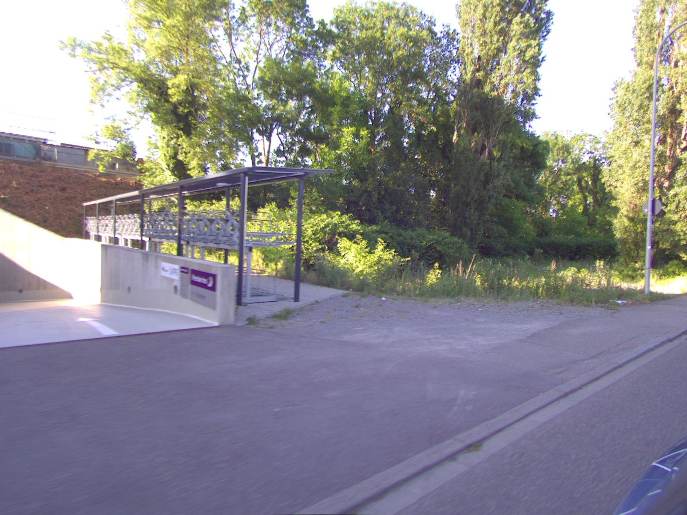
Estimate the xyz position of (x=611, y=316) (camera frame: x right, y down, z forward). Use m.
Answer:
(6.20, 1.30, 10.19)

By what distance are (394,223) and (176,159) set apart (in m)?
15.4

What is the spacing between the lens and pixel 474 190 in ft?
118

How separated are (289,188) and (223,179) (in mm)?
18249

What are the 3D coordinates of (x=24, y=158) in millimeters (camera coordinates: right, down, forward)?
(-25801, -7741, 33195)

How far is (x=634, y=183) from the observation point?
2600 centimetres

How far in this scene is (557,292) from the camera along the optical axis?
15634 millimetres

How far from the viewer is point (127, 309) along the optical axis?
10189 millimetres

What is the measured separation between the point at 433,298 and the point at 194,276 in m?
7.07

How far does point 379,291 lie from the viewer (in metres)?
12.7

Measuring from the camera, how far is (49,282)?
67.7 feet

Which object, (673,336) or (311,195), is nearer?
(673,336)

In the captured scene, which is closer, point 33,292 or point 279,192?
point 33,292

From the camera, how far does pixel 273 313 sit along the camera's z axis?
8.15m

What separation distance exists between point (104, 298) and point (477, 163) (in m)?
29.9

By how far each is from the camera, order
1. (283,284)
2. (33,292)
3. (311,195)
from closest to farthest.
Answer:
(283,284), (33,292), (311,195)

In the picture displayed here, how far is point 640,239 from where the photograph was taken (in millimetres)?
27970

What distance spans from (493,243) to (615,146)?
56.4ft

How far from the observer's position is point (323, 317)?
8.43 metres

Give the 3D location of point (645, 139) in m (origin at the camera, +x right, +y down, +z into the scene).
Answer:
(17.36, -6.55, 25.28)

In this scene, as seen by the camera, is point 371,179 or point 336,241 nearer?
point 336,241

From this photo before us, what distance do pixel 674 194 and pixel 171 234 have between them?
27284mm

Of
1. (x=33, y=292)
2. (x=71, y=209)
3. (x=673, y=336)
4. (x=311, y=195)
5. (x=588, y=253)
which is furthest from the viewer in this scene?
(x=588, y=253)
